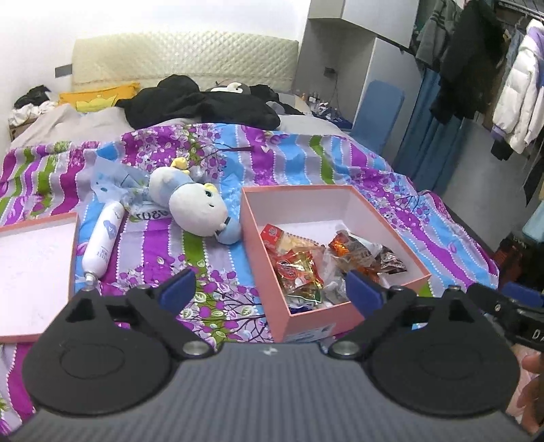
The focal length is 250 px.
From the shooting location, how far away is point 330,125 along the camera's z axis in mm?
1266

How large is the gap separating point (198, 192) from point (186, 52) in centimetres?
160.6

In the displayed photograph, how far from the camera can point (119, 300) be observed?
0.08 m

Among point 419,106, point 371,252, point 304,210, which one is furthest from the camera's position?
point 419,106

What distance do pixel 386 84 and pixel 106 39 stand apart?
83.11 inches

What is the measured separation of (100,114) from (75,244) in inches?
30.16

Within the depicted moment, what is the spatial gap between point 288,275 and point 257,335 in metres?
0.13

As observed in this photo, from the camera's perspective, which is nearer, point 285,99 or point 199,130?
point 199,130

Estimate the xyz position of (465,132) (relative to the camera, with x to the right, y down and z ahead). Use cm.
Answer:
(175.4, -73.5, 170.9)

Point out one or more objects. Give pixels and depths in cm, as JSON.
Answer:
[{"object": "snack packets", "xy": [303, 269], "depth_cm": 47.6}, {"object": "pink box", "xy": [253, 235], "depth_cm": 48.5}]

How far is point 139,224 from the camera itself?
0.57m

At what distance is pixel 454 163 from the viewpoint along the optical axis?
1.90 m

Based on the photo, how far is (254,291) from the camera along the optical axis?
48.2cm

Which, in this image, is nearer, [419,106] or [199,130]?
[199,130]

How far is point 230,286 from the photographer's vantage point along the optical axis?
469 mm

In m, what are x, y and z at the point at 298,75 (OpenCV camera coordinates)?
(0.237, -1.188, 1.956)

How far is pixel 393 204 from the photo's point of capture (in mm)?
823

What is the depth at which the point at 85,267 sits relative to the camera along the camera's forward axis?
393mm
